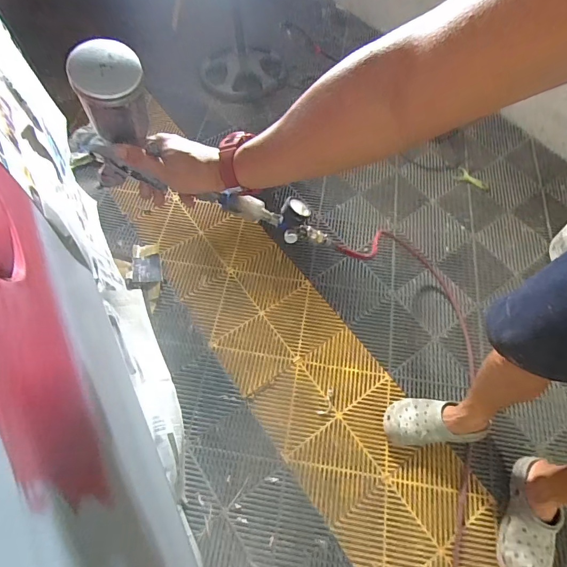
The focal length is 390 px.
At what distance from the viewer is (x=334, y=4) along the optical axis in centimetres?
198.0

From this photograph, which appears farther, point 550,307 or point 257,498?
point 257,498

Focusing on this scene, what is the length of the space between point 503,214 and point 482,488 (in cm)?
95.5

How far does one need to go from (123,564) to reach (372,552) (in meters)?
0.786

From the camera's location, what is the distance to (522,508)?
0.931 meters

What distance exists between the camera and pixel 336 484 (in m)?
1.048

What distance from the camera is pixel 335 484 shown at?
104.8 cm

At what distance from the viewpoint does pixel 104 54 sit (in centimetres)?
44.0

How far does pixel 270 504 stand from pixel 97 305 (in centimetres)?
67.9

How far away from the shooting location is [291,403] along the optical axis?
3.776 ft

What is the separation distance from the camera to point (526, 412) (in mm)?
1133

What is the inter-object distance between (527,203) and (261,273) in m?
1.070

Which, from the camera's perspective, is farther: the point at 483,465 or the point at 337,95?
the point at 483,465

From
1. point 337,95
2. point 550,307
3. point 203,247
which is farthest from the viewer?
point 203,247

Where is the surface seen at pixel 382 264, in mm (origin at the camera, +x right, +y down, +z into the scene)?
(350, -67, 1367)

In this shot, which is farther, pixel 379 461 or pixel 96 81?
pixel 379 461

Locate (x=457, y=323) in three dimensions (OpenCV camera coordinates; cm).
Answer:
(56.6, 13.0, 125.3)

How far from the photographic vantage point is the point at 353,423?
44.36 inches

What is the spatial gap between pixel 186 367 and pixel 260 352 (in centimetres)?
23.4

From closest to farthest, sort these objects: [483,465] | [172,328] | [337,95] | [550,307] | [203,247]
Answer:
[337,95] → [550,307] → [483,465] → [172,328] → [203,247]

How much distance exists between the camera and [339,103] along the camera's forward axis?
0.361m

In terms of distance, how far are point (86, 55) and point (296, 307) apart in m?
0.963

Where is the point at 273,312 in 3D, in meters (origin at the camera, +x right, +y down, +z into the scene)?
(-0.033, 0.096, 1.289)
